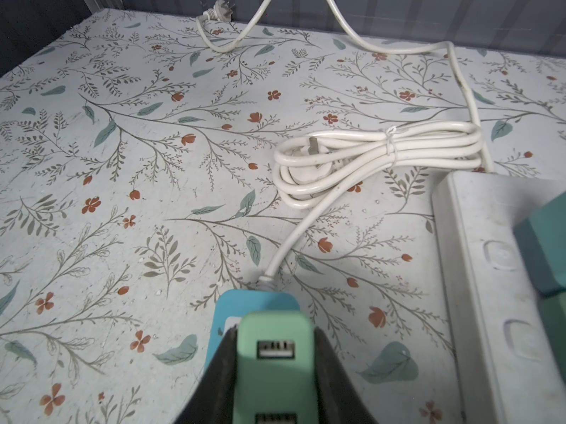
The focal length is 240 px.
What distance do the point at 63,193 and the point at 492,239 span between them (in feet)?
1.132

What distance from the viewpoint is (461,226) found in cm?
15.5

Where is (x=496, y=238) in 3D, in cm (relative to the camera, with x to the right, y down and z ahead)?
(12.9, 1.5, 14.9)

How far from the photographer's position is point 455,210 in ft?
0.530

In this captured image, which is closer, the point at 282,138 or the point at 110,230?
the point at 110,230

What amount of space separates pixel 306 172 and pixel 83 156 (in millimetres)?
234

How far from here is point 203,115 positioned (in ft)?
0.866

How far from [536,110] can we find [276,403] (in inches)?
13.35

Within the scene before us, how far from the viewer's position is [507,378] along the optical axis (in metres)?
0.117

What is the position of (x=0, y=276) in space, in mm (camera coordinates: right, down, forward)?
(-224, 48, 183)

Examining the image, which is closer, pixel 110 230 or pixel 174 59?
pixel 110 230

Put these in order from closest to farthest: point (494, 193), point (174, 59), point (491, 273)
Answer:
point (491, 273), point (494, 193), point (174, 59)

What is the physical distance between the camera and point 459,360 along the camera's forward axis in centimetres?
14.0

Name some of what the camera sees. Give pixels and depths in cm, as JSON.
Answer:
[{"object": "plug", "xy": [272, 370], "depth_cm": 7.6}, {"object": "blue strip", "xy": [229, 305], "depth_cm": 13.0}]

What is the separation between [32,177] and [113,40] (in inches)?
10.02

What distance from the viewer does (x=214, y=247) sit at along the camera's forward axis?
0.187 metres

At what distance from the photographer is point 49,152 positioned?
0.247m

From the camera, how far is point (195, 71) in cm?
30.6
